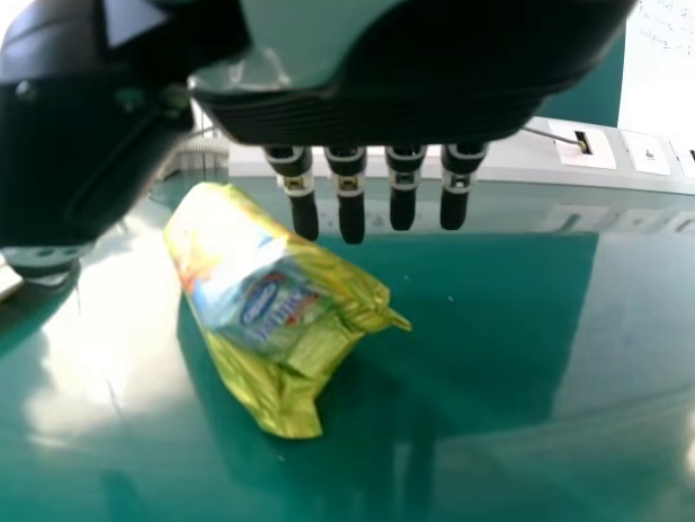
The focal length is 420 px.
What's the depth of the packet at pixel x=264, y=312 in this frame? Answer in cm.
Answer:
12.0 cm
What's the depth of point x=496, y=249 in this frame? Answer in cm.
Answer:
28.6 cm
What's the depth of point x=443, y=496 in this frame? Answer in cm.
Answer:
10.7 cm
